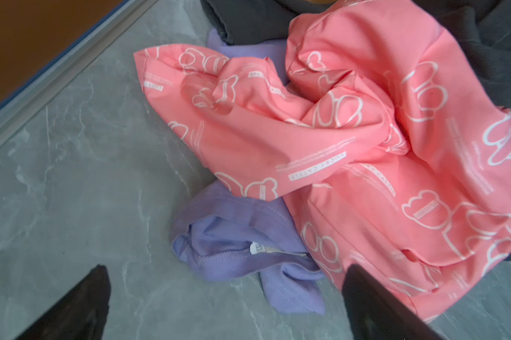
Suppose a robot must pull the pink garment located at (384,154), not push it, so it lines up with the image centre. Which side of the pink garment located at (384,154) should the gripper hold, right or left?
Answer: left
If air were blown at the pink garment located at (384,154) from the photo's middle outward, which way would the pink garment located at (384,154) be pushed, right or left?
Answer: right
